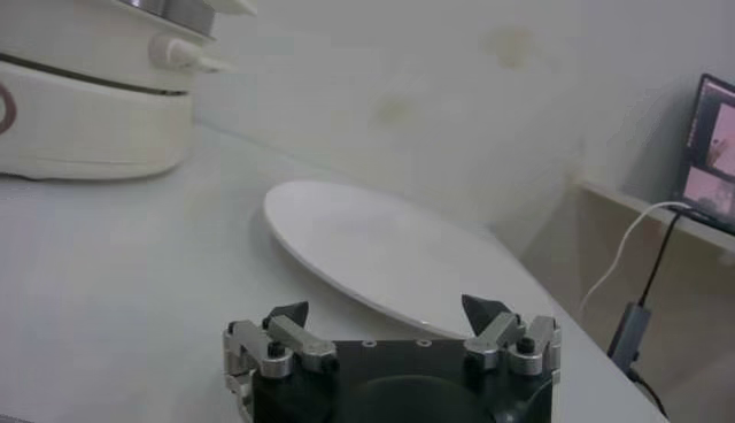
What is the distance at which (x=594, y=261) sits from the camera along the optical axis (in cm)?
78.0

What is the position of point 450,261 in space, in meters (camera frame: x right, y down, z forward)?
(0.099, 0.053, 0.467)

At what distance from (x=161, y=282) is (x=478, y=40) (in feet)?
2.063

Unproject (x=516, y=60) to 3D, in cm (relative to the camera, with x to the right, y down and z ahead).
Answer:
(25.9, -28.0, 66.7)

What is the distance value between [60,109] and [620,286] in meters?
0.914

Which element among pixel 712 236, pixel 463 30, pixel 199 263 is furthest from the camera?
pixel 463 30

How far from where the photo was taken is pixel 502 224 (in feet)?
2.485

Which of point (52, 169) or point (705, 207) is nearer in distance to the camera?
point (52, 169)

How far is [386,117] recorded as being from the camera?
68.7cm

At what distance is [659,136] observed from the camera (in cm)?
71.8

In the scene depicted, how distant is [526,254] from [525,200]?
116 millimetres

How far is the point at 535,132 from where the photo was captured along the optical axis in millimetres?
707

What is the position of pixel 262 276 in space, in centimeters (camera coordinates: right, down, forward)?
(-8.4, 4.5, 29.5)

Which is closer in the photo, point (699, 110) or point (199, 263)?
point (199, 263)

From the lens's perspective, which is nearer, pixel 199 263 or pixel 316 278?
pixel 199 263

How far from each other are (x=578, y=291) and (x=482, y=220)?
269 mm

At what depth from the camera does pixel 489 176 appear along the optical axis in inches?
28.64

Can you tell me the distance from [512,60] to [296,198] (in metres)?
0.485

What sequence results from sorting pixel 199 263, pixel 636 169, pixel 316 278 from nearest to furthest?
pixel 199 263, pixel 316 278, pixel 636 169

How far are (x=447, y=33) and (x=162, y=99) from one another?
0.490 meters

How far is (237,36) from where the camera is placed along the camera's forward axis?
63.9cm

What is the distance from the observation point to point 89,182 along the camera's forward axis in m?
0.333

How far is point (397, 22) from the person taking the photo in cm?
64.1
